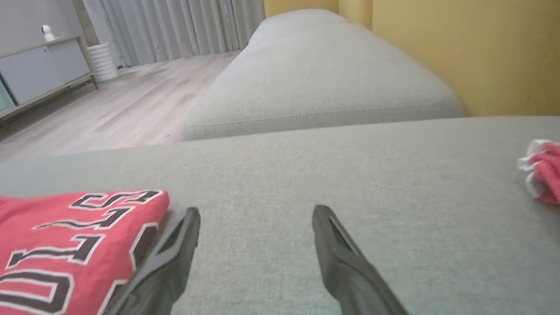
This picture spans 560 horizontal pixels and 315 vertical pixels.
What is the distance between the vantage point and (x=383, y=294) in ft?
0.229

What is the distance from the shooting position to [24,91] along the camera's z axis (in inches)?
73.95

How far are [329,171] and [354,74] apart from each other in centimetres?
40.3

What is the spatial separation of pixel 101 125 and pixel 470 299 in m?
1.980

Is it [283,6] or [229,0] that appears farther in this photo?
[229,0]

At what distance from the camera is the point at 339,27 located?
1190mm

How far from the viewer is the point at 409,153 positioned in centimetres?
28.9

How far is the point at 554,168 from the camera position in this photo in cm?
19.4

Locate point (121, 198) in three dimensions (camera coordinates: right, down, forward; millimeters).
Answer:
(-125, 32, 211)

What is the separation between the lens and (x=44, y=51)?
6.806ft

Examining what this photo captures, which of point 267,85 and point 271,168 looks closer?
point 271,168

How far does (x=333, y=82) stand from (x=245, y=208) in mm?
432

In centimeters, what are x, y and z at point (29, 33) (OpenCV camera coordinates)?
(-210.6, -106.1, 225.4)

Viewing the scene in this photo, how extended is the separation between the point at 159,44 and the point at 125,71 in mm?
522

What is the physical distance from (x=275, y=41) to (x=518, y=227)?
3.371 feet

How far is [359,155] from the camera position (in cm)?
29.2

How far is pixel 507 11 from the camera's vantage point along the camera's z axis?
0.489m

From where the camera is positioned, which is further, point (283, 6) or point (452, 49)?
point (283, 6)

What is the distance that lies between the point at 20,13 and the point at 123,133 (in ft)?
5.810

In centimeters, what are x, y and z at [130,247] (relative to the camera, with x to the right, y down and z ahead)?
(-9.4, 5.6, 16.4)

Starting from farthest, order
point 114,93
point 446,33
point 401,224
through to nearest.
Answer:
1. point 114,93
2. point 446,33
3. point 401,224

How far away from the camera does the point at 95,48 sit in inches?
107.41

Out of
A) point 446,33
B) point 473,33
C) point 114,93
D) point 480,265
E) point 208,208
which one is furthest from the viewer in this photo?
point 114,93
